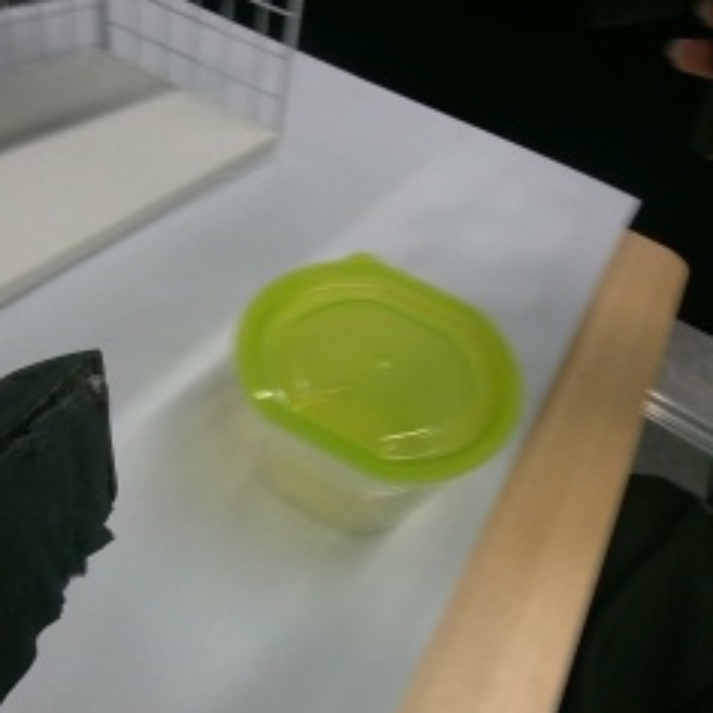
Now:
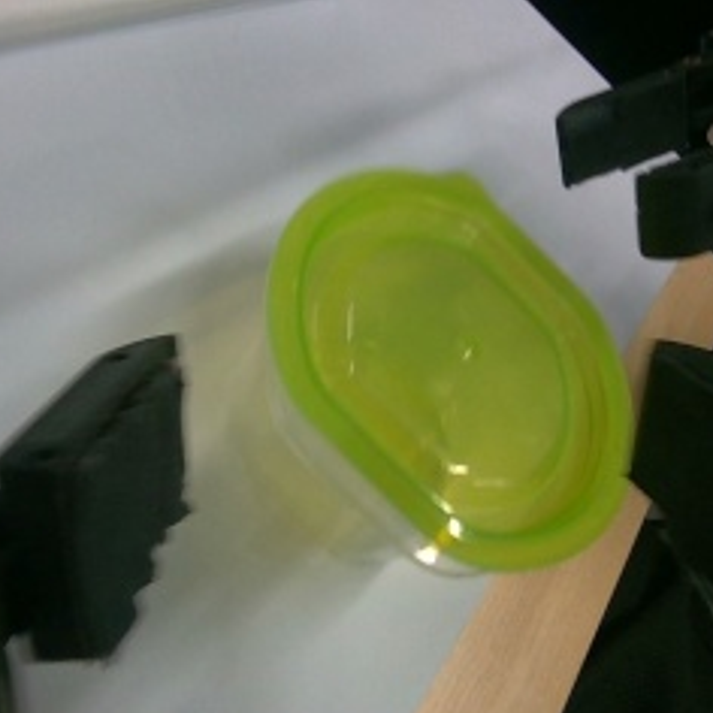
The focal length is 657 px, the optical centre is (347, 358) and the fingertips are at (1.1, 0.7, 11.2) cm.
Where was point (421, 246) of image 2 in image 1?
[339, 306]
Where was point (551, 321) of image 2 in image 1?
[445, 326]
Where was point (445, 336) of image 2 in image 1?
[370, 357]
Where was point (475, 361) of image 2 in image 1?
[395, 365]
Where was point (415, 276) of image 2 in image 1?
[333, 325]
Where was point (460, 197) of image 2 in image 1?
[362, 269]
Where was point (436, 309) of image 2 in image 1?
[353, 341]
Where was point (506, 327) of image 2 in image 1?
[411, 339]
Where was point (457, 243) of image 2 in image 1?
[364, 297]
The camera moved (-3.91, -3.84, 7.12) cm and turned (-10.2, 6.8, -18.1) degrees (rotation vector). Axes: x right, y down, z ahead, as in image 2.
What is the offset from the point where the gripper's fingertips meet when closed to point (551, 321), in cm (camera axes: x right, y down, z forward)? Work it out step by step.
Same point in image 1: (445, 326)
Lens distortion: small
With the camera's turn undone = (445, 326) rotated by (10.2, -6.8, 18.1) degrees = (392, 230)
Shift in x = 392 - 551 = -159 px
Pixels from centre = 392 - 347 = 45 px
Depth = (focal length * move right - pixels from centre * move ahead) / shift = (657 * (-3.91) - 45 * 7.12) / (-159) = (-2568.87 - 320.4) / (-159) = -2889.27 / (-159) = 18.2 cm
Right of the camera = (x - centre x) * depth / focal length = (551 - 347) * 18.2 / 657 = 5.7 cm
Down from the camera = (y - centre y) * depth / focal length = (321 - 358) * 18.2 / 657 = -1.0 cm
From the fingertips = (right, down, depth) - fingertips = (5.7, -1.0, 18.2) - (1.1, 0.7, 11.2) = (4.6, -1.7, 7.0) cm
Between the fingers? no
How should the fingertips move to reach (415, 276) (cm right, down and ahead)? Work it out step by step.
Same point in image 1: (333, 325)
Lens distortion: small
With the camera's turn undone = (333, 325) rotated by (10.2, -6.8, 18.1) degrees = (284, 191)
Shift in x = 284 - 415 = -131 px
Pixels from centre = 284 - 347 = -63 px
Depth = (focal length * move right - pixels from centre * move ahead) / shift = (657 * (-3.91) - (-63) * 7.12) / (-131) = (-2568.87 - (-448.56)) / (-131) = -2120.31 / (-131) = 16.2 cm
Right of the camera = (x - centre x) * depth / focal length = (415 - 347) * 16.2 / 657 = 1.7 cm
Down from the camera = (y - centre y) * depth / focal length = (276 - 358) * 16.2 / 657 = -2.0 cm
From the fingertips = (right, down, depth) - fingertips = (1.7, -2.0, 16.2) - (1.1, 0.7, 11.2) = (0.6, -2.7, 5.0) cm
Between the fingers? no
